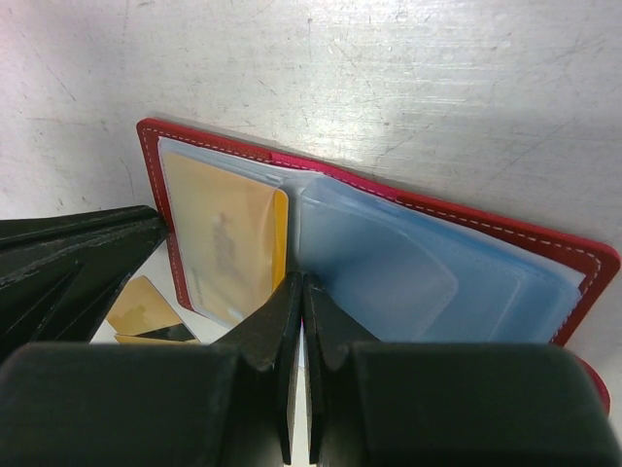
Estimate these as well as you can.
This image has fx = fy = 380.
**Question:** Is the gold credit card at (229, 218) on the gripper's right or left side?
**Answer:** left

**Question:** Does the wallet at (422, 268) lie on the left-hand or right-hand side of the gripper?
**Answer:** right

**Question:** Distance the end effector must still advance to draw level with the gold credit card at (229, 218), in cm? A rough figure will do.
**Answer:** 2

